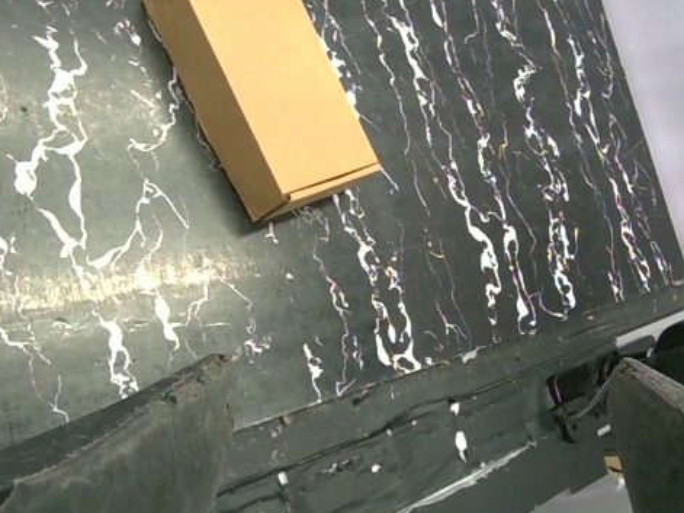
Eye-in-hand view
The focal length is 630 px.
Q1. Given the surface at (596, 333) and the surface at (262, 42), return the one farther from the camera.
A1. surface at (596, 333)

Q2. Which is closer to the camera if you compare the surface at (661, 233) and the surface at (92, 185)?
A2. surface at (92, 185)

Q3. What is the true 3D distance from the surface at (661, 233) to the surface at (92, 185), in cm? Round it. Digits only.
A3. 69

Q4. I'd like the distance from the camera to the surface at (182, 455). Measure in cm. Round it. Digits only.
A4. 12

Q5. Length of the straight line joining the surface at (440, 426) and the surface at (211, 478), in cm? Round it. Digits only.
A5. 41

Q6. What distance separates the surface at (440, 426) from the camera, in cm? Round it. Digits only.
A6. 52

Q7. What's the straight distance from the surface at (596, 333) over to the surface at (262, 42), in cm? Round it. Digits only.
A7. 46

